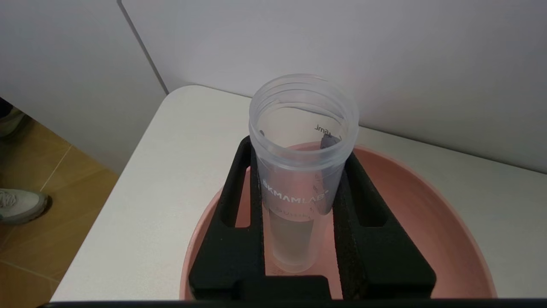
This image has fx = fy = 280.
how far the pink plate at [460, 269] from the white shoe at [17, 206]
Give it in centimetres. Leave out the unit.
123.4
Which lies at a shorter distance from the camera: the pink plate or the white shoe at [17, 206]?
pink plate
